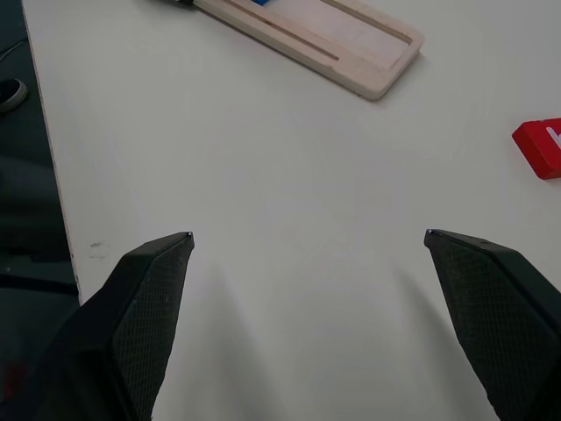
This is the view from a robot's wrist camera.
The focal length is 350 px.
So how far away from us is point (x=280, y=314) in this picture? It's about 12.8 cm away.
I'm trying to tell which is farther from the camera, point (x=288, y=118) or point (x=304, y=303). Point (x=288, y=118), it's more distant.
I need to know which is nearer the camera, point (x=365, y=68) or point (x=328, y=311). Pretty sure it's point (x=328, y=311).
depth of point (x=322, y=37) I'd say 20.1 cm.
Depth of point (x=216, y=390) from the viewer? Maybe 11.3 cm.
Give the 3D distance separating point (x=288, y=118) and point (x=304, y=303). My estimate is 9.0 cm.
